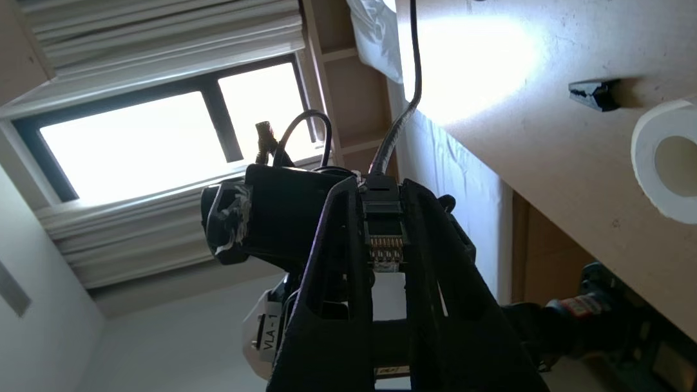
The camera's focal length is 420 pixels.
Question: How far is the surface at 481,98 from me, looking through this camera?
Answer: 740 mm

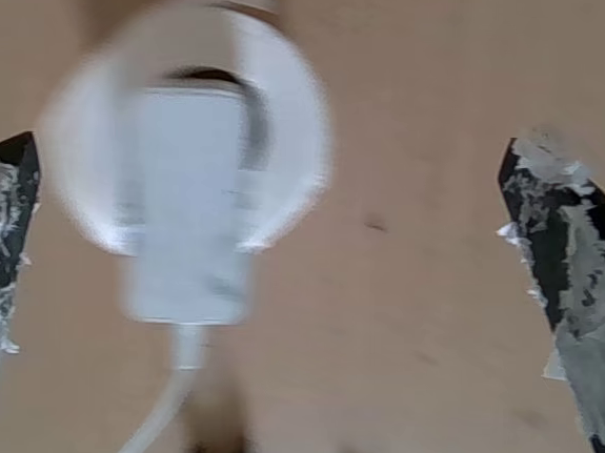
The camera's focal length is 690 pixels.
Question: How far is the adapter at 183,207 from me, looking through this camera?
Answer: 177 mm

